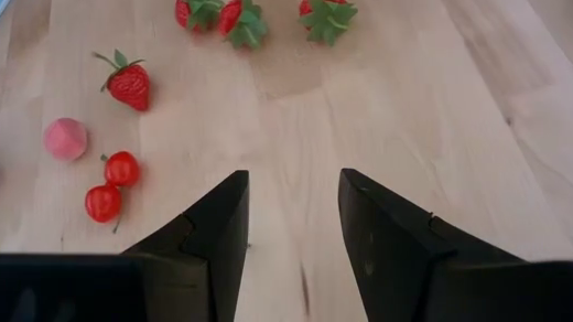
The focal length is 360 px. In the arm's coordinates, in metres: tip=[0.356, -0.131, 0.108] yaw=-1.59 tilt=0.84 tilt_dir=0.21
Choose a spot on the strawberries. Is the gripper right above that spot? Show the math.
Strawberries: pixel (231, 15)
Spot straight below the gripper: (320, 243)
Error right in the image ≈ -0.048 m
Error up in the image ≈ 0.152 m
Image right, in the arm's axes = (cos(yaw), sin(yaw)) = (cos(-1.59), sin(-1.59)) = (-0.019, -1.000)
Image up, in the arm's axes = (-sin(yaw), cos(yaw)) = (1.000, -0.019)
Move = error right * image right + error up * image up = -0.048 * (-0.019, -1.000) + 0.152 * (1.000, -0.019) = (0.153, 0.045) m
Goal = tip + move = (0.356, -0.131) + (0.153, 0.045) = (0.509, -0.086) m
Length of the move = sqrt(0.153^2 + 0.045^2) = 0.159 m
Lined up (within 0.02 m)? 0.159 >= 0.02, so no
